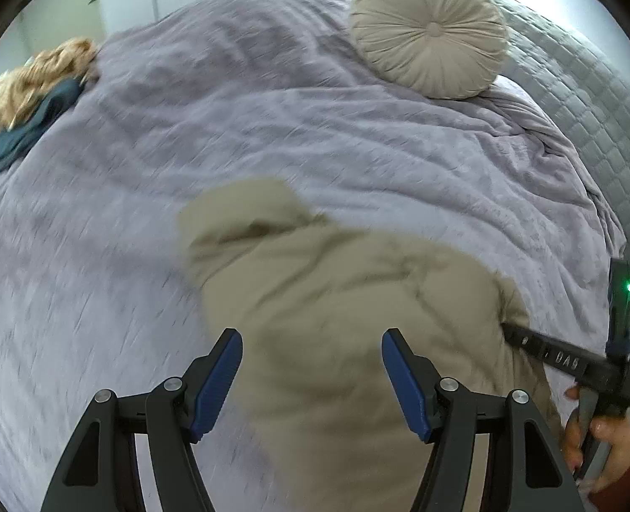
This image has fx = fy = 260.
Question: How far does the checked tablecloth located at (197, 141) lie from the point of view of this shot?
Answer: This photo doesn't show any checked tablecloth.

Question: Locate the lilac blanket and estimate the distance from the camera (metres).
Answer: (267, 138), 0.340 m

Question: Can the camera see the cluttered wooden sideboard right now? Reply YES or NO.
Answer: NO

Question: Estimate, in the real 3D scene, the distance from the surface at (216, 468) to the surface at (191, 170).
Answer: Approximately 0.333 m

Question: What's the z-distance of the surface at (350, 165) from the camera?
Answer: Approximately 0.330 m

